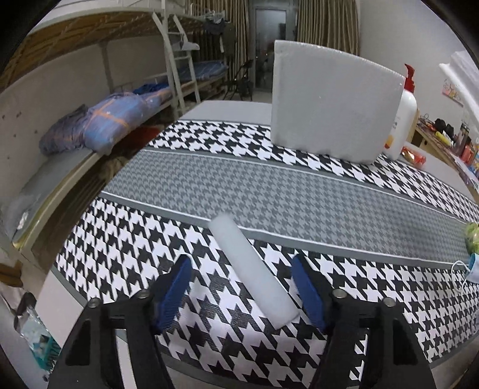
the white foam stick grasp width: 2.3 centimetres.
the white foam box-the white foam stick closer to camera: The white foam stick.
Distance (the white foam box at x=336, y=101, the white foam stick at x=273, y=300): 23.6 centimetres.
